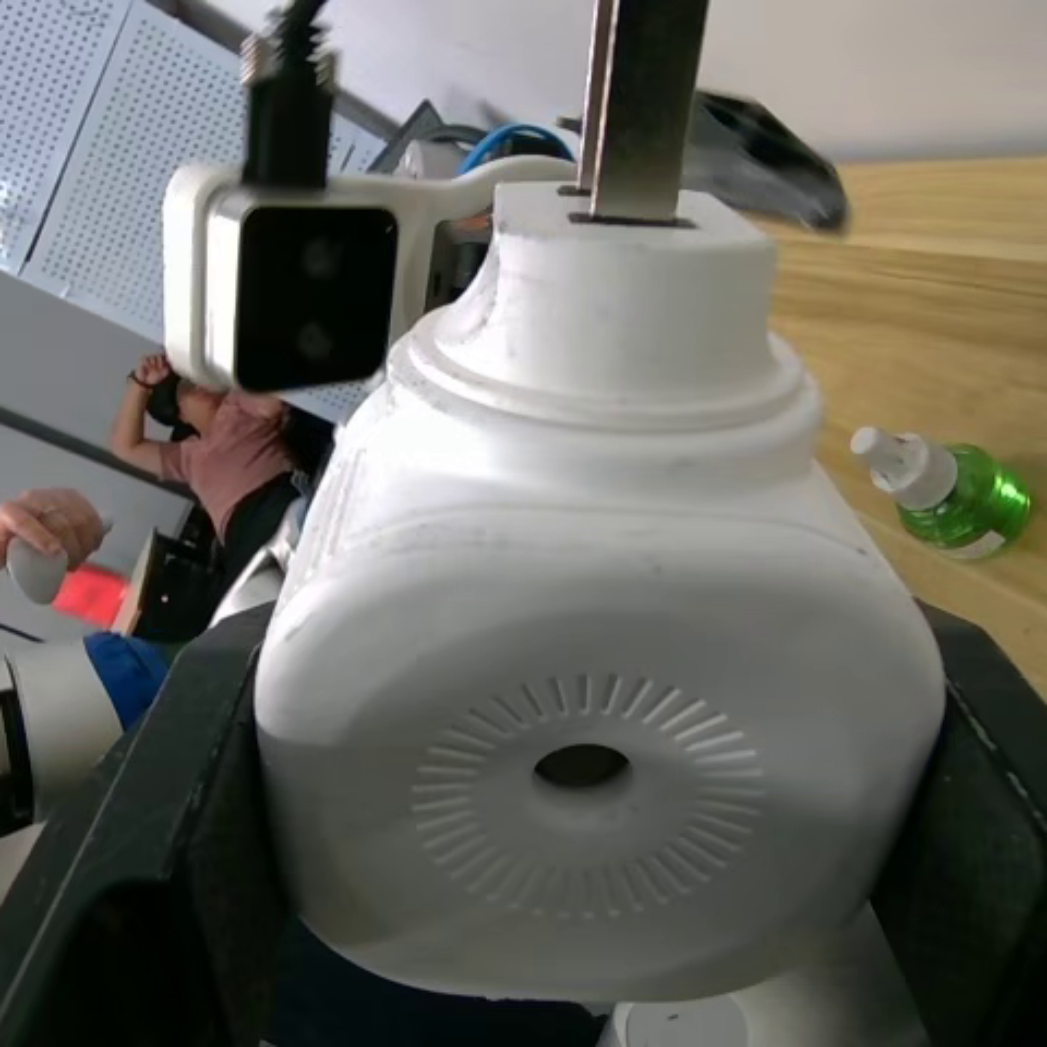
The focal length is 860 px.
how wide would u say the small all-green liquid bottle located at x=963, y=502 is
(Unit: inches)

Approx. 1.7 in

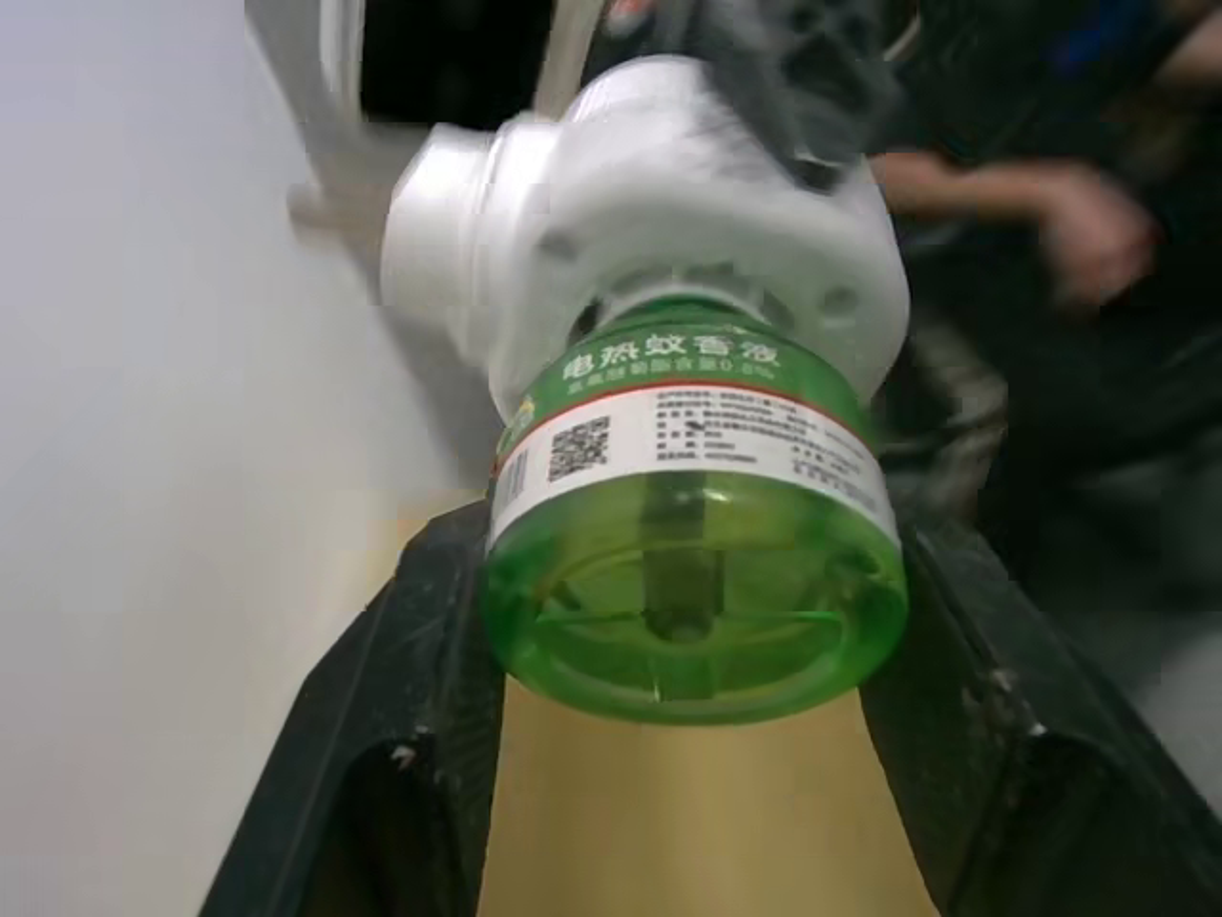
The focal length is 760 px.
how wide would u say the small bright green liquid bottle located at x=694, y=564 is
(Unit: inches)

Approx. 1.5 in

